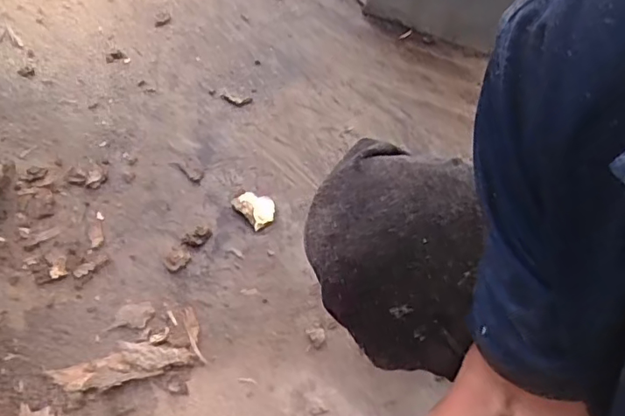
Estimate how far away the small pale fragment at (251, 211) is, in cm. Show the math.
Endpoints: (241, 193), (270, 223)
True span ≈ 6.4 cm
Span in pixels = √((270 - 241)² + (223 - 193)²) = 42 px
Focal length ≈ 530 px
Distance = focal length · true span / span in pixels = 530 · 6.4 / 42 = 80.8 cm
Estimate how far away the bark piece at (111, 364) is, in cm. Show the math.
Endpoints: (57, 384), (186, 348)
True span ≈ 17.0 cm
Span in pixels = √((186 - 57)² + (384 - 348)²) = 134 px
Distance = focal length · true span / span in pixels = 530 · 17.0 / 134 = 67.2 cm
